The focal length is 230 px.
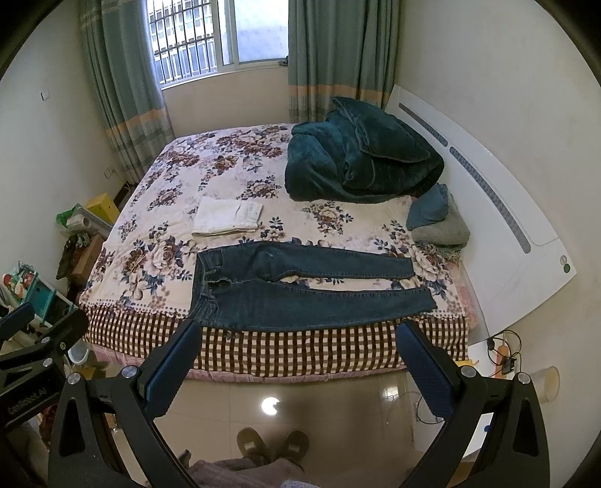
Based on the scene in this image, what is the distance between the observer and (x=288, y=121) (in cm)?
184.8

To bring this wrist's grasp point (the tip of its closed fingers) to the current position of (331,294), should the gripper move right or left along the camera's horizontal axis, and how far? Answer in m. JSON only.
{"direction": "right", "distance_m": 0.113}

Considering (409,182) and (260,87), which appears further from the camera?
(260,87)

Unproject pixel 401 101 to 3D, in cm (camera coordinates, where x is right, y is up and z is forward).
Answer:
(78.4, 117.6, 134.1)

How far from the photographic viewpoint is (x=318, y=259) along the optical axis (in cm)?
89.3

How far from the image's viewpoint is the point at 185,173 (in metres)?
1.286

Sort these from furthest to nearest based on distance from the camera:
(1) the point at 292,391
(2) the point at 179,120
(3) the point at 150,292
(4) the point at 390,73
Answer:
(2) the point at 179,120 > (4) the point at 390,73 > (1) the point at 292,391 > (3) the point at 150,292

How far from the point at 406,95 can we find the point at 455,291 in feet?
4.667

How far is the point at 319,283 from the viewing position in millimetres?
832

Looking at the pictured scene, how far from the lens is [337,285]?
0.827 m

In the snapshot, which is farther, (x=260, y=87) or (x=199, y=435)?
(x=260, y=87)

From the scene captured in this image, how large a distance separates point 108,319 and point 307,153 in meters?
1.203

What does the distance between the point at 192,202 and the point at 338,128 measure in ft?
2.998

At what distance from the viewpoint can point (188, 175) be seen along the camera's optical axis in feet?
4.146

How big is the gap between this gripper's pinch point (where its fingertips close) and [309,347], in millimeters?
619

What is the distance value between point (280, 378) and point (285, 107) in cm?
202.5

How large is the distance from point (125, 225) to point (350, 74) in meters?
1.966

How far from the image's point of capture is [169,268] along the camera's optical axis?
851mm

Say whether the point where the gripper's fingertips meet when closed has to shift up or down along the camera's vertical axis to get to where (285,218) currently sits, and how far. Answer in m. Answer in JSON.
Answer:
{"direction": "up", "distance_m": 0.201}

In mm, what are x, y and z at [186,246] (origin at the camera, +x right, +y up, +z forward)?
(-495, 36, 924)

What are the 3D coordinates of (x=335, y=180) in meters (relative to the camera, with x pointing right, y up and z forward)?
(0.174, 0.355, 1.060)

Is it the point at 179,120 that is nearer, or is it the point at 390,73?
the point at 390,73

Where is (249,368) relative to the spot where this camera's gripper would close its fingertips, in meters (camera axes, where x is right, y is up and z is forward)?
(-0.160, -0.330, 0.531)

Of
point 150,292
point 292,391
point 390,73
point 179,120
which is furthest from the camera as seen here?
point 179,120

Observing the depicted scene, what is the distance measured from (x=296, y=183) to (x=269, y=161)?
0.380 meters

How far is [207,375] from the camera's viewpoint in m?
0.677

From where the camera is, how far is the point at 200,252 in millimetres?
894
